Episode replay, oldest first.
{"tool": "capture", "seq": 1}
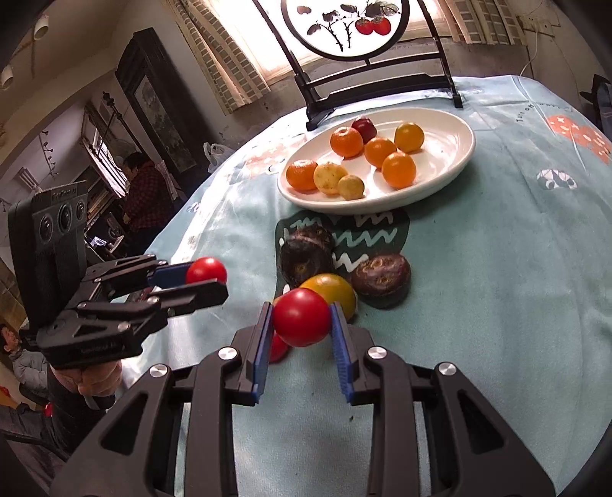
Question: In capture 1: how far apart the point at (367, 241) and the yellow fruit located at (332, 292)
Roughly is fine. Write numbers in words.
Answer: Seventy-nine millimetres.

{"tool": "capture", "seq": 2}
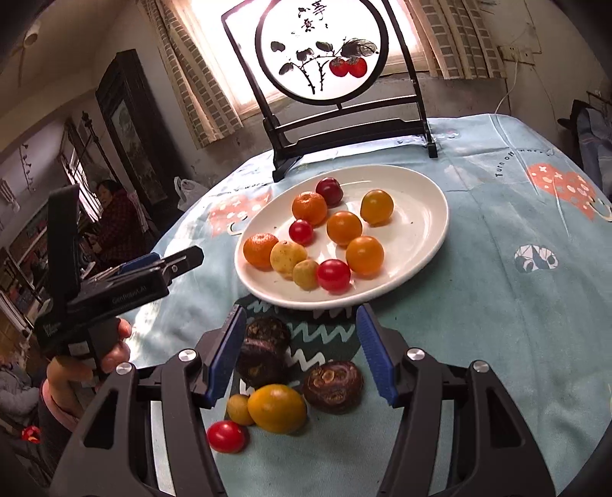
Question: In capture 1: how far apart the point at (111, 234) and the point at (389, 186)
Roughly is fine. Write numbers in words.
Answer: Four thousand one hundred fifteen millimetres.

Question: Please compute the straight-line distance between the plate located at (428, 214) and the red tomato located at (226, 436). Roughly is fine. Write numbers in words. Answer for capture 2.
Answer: Two hundred eighty-seven millimetres.

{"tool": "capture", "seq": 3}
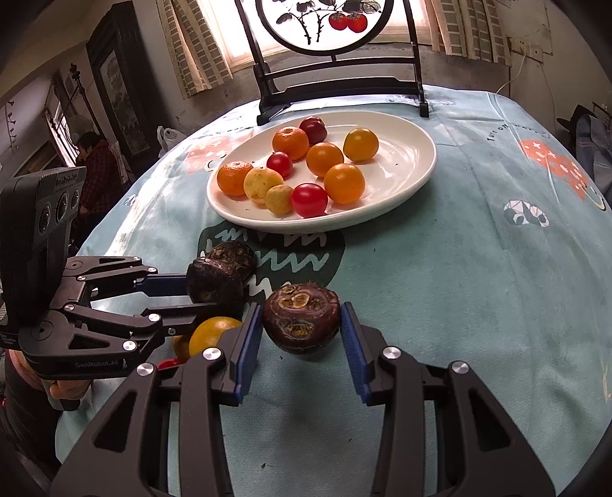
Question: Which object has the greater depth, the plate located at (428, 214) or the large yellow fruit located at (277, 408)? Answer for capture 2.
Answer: The plate.

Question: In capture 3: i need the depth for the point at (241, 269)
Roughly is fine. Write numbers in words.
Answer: One hundred seventy-seven millimetres.

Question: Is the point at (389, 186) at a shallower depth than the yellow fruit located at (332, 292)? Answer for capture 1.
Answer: Nope.

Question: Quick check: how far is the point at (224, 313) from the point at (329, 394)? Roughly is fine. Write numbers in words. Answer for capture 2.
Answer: One hundred sixty-seven millimetres.

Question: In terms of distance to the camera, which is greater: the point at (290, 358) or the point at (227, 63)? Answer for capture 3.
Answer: The point at (227, 63).

